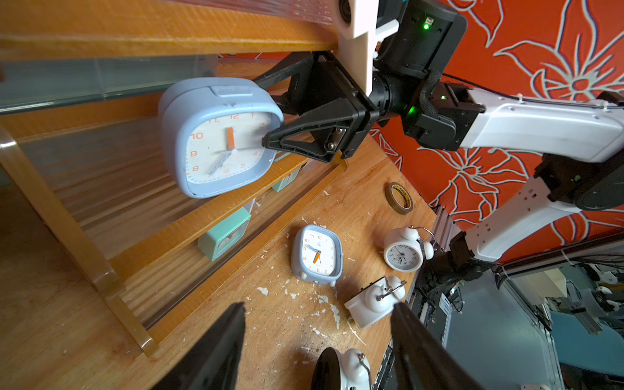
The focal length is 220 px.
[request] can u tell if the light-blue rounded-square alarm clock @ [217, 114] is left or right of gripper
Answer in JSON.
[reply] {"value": "left"}
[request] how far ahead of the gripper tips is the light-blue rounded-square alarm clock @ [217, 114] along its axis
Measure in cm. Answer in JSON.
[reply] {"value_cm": 8.3}
